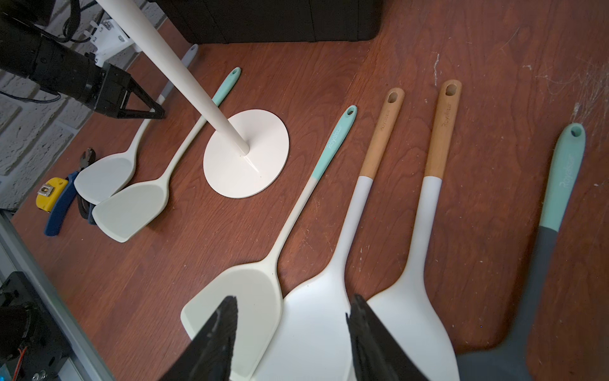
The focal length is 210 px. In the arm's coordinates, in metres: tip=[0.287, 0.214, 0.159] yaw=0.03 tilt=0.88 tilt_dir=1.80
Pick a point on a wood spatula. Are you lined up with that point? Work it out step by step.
Wood spatula: at (313, 313)
Spot straight below the gripper: (326, 293)
Gap right in the image ≈ -0.015 m
Gap up in the image ≈ -0.018 m
Image right, in the arm's axes = (cos(yaw), sin(yaw)) = (cos(0.03), sin(0.03)) = (1.000, 0.030)
Image up, in the arm's axes = (-sin(yaw), cos(yaw)) = (-0.030, 1.000)
Move = gap right × image right + gap up × image up = -0.015 × (1.000, 0.030) + (-0.018) × (-0.030, 1.000) = (-0.014, -0.018) m
Target = tip + move = (0.287, 0.214) + (-0.014, -0.018) = (0.273, 0.196) m
Distance to move = √((-0.014)² + (-0.018)²) = 0.023 m
Lined up (within 0.02 m)? 0.023 ≥ 0.02, so no
